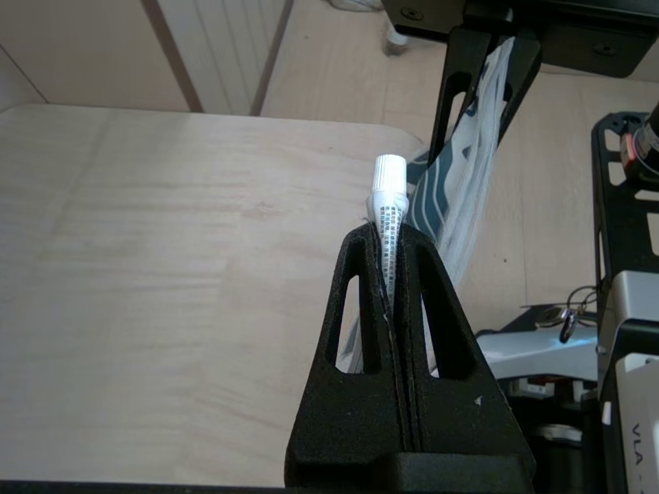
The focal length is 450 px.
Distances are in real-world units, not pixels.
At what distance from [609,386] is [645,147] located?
0.261m

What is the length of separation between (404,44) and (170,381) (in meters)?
1.487

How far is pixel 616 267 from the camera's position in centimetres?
44.6

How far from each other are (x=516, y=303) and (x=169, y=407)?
0.951 metres

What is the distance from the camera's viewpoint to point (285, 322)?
277 millimetres

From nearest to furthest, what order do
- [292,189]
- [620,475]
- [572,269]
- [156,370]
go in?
[156,370], [292,189], [620,475], [572,269]

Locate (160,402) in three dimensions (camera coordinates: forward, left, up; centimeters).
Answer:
(26.0, 9.8, -9.0)

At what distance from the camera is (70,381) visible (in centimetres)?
26.9

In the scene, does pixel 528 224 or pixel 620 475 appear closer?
pixel 620 475

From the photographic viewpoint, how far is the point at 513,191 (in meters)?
1.181

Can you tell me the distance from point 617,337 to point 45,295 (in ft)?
1.603

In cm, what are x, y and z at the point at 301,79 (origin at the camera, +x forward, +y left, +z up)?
(143.6, 8.9, 53.7)

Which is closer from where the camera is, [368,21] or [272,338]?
[272,338]

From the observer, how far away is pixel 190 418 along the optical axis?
254 millimetres

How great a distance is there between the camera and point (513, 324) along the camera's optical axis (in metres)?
0.805

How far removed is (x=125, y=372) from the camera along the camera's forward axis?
0.269 meters

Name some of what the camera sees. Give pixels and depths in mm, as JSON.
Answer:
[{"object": "printed bag", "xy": [456, 178], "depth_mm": 160}]

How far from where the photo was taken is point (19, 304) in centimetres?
29.5
